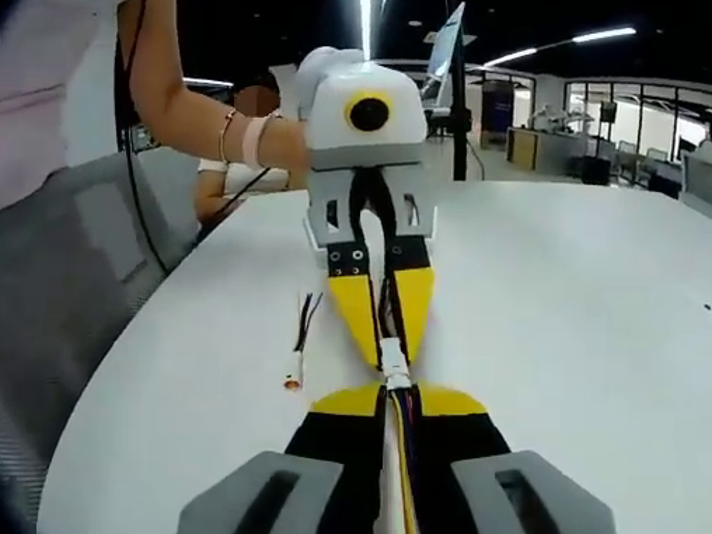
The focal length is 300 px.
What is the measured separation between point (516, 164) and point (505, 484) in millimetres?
5424

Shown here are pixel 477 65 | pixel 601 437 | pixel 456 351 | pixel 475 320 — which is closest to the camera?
pixel 601 437

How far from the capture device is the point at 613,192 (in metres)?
0.510

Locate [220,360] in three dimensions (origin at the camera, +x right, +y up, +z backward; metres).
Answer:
(-0.097, -0.066, -0.187)

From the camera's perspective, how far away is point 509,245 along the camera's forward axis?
11.94 inches

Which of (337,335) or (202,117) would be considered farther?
(202,117)

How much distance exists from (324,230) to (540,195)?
0.499 meters

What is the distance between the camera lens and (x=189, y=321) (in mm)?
228

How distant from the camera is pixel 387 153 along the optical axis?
0.591 feet

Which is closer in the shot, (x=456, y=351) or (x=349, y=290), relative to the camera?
(x=349, y=290)

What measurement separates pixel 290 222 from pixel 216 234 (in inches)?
4.64

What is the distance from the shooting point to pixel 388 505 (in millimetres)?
99

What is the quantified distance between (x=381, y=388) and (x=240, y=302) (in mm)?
180

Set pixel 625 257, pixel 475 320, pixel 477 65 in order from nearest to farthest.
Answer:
pixel 475 320 → pixel 625 257 → pixel 477 65

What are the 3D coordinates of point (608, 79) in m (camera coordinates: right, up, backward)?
(4.923, 3.802, -3.349)

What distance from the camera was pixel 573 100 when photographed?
441.1 centimetres

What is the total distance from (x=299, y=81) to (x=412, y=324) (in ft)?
0.553

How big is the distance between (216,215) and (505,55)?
636.7cm

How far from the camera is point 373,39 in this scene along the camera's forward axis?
440.8 centimetres

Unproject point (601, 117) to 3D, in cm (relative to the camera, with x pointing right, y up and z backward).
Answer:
(362.0, 227.2, -286.3)

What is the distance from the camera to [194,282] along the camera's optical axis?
28.8 cm

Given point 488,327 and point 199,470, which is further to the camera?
point 488,327

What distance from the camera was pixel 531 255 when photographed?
0.916ft
